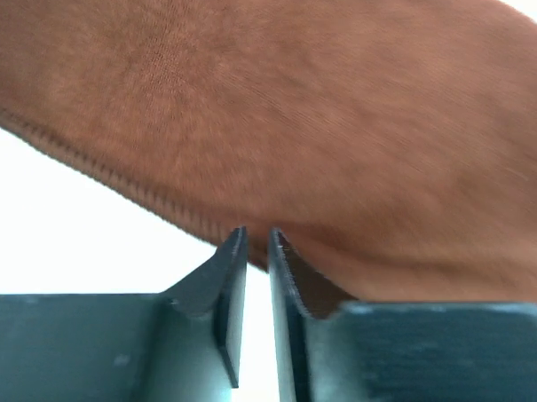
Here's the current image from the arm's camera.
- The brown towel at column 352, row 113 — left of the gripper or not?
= no
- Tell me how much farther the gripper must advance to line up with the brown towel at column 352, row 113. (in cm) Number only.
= 4.3
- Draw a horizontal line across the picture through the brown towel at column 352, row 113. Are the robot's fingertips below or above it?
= below
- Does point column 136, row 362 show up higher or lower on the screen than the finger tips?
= lower
